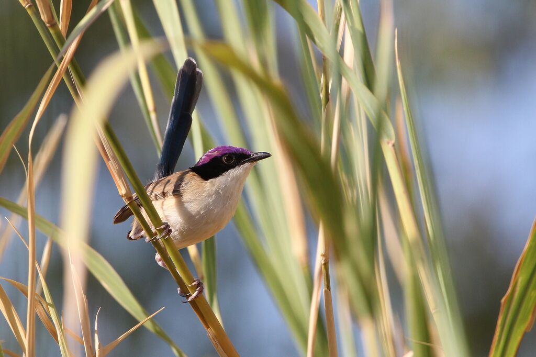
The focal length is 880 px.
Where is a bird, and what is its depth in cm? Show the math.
Location: (194, 184)
Opposite edges: (179, 293), (194, 62)
Size in the image = √((194 - 179)² + (293 - 62)²) = 231 px
True size ≈ 8.8 cm
Depth = focal length · true size / size in the image = 880 · 8.8 / 231 = 33.5 cm
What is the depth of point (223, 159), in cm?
35.1
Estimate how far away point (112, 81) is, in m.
0.180
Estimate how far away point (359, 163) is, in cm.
22.2
